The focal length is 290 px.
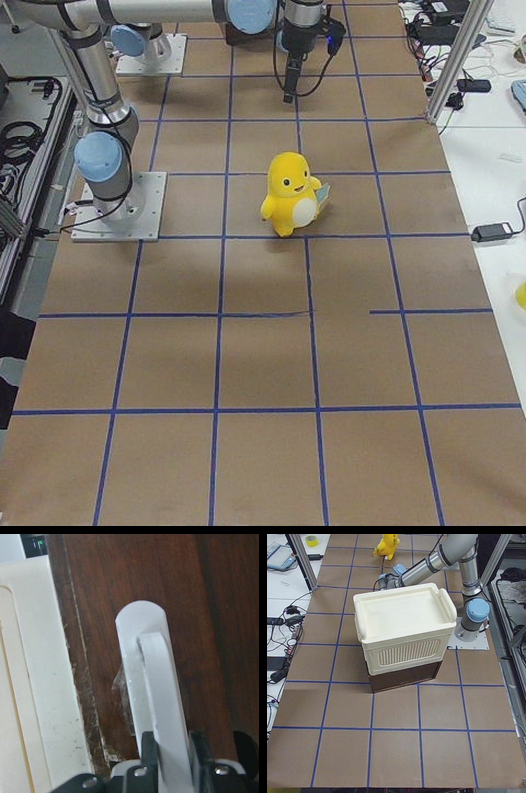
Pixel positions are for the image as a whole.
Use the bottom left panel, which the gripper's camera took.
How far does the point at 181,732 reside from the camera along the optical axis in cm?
14.0

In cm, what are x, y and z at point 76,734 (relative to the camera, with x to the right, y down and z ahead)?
(-3.4, 4.6, 19.4)

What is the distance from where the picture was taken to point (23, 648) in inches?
7.71

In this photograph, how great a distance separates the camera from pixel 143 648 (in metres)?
0.145

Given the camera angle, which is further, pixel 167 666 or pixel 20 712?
pixel 20 712

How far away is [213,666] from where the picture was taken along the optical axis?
0.623ft

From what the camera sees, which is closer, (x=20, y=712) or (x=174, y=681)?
(x=174, y=681)

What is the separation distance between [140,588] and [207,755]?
11.6 cm

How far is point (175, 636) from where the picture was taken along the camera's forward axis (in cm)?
19.0

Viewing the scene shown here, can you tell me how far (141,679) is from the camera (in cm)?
15.8

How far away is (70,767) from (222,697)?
110 mm

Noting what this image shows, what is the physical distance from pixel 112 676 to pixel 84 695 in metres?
0.021

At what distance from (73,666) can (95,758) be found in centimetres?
6.0

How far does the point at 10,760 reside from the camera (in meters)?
0.195

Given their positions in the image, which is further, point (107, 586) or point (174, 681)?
point (107, 586)

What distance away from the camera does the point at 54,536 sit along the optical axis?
0.191 metres

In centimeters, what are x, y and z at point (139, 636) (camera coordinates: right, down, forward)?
(0.5, -1.4, 15.0)
